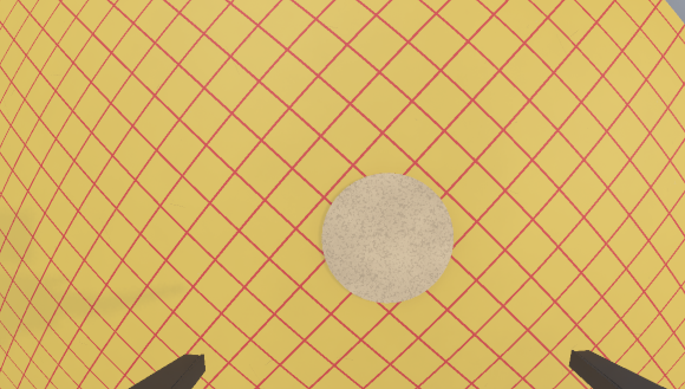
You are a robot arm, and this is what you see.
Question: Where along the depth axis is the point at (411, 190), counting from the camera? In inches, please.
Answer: 12.5 inches

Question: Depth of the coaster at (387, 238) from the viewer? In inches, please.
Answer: 12.7 inches

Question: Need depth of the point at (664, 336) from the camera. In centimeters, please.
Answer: 31.1 centimeters

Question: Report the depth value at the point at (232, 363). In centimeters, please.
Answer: 34.7 centimeters

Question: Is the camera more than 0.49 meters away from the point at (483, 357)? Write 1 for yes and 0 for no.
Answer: 0

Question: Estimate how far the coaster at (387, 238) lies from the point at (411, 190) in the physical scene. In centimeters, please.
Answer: 4.0 centimeters

